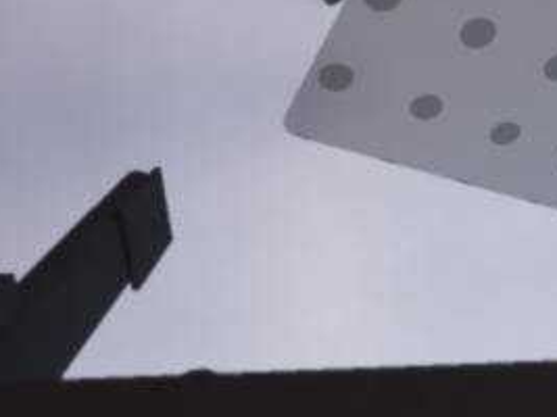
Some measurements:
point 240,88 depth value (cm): 25
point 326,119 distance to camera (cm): 27
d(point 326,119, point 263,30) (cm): 5
